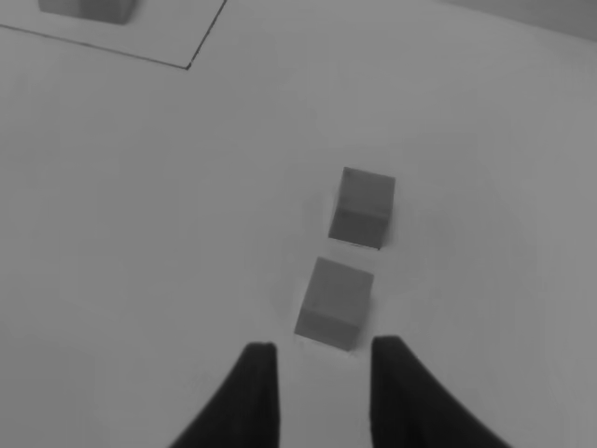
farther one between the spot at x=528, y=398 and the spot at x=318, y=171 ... the spot at x=318, y=171
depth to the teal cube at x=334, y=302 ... 35.8 cm
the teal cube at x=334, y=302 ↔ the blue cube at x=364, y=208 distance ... 8.1 cm
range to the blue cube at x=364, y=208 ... 40.5 cm
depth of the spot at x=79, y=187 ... 43.2 cm
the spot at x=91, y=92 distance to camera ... 49.7 cm
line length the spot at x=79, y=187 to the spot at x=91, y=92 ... 11.0 cm
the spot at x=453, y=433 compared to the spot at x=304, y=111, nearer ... the spot at x=453, y=433
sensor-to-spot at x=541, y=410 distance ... 36.7 cm
